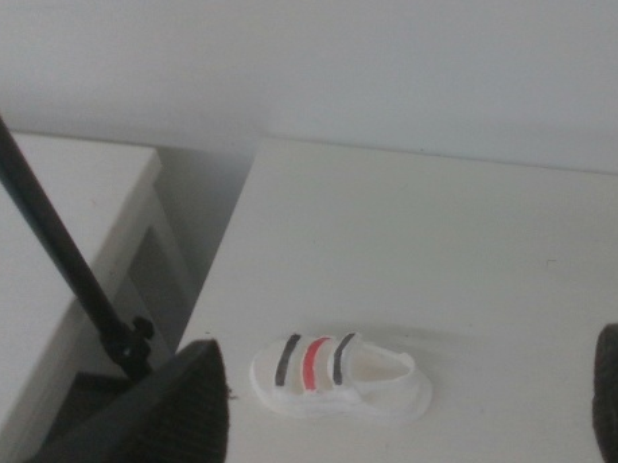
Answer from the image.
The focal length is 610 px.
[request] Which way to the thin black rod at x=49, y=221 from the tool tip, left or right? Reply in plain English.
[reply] That's left.
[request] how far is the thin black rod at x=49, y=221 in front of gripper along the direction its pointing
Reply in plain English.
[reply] It's 27 cm.
